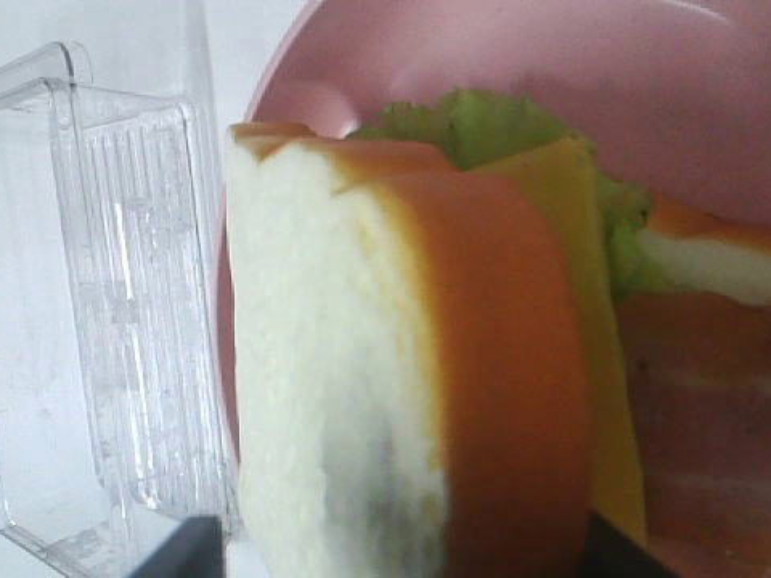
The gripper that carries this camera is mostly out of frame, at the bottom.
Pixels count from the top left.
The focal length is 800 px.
Please state the horizontal and vertical adjustment that aligns the gripper's axis with the plate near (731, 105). Report lengths in centimetres.
Answer: Right 6.9 centimeters, then up 6.2 centimeters.
How far must you still advance to be level with the plate in centimetres?
Answer: 5.4 centimeters.
